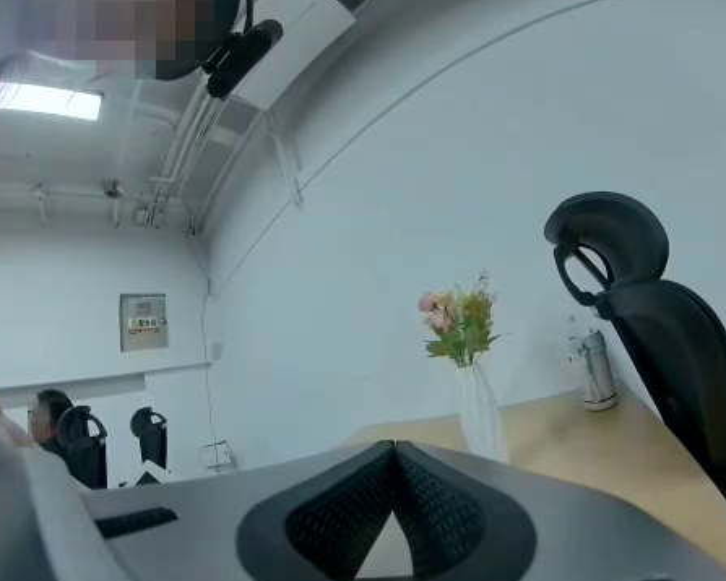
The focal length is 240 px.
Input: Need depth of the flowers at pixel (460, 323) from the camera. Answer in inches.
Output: It's 14.6 inches away.
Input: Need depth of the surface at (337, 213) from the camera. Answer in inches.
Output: It's 49.5 inches away.
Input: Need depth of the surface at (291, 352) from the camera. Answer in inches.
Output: It's 57.3 inches away.
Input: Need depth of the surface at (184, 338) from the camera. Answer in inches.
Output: It's 85.4 inches away.
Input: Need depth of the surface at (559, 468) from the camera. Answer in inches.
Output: It's 10.0 inches away.
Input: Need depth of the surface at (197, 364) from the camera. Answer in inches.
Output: It's 84.5 inches away.
